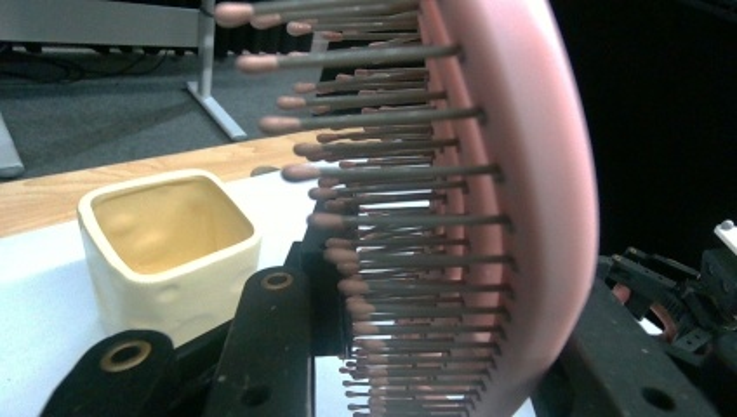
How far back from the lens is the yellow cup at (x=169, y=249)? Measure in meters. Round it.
0.28 m.

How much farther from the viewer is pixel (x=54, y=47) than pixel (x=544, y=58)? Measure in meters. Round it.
1.65 m.

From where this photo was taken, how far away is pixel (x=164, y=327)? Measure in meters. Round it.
0.21 m.

